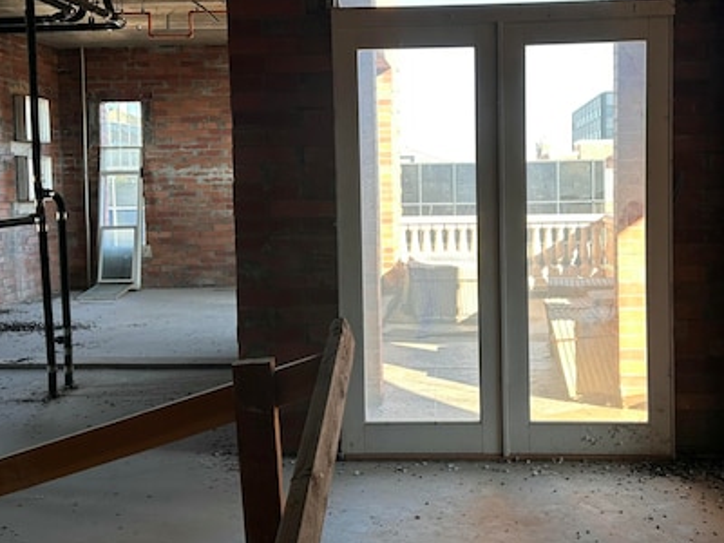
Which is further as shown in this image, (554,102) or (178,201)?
(178,201)

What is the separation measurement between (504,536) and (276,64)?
7.46 feet

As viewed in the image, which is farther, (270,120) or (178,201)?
(178,201)

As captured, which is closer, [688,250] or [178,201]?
[688,250]

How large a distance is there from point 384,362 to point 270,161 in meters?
1.09

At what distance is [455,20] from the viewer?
3392 mm

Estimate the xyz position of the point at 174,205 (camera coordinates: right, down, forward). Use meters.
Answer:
(-2.54, -0.91, 10.63)

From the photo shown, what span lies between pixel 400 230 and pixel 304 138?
622 millimetres

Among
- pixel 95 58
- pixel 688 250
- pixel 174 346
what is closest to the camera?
pixel 688 250

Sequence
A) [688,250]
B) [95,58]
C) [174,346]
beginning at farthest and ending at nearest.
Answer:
[95,58], [174,346], [688,250]

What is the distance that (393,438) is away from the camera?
143 inches

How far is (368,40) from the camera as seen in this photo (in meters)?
3.46

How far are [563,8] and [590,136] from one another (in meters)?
0.59

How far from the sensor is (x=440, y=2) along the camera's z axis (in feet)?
11.2

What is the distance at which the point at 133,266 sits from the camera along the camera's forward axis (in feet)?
34.8

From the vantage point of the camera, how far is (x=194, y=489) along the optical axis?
3.45m

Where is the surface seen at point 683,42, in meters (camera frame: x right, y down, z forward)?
(1.44, -1.03, 3.24)

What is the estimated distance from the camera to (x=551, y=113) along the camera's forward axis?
3.38 meters

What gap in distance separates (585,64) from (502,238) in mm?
878

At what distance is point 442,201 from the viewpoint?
352cm

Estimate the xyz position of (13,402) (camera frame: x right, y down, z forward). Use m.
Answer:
(-2.13, 0.80, 4.96)

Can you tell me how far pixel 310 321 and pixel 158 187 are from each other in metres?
7.53

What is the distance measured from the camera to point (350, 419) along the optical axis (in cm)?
366
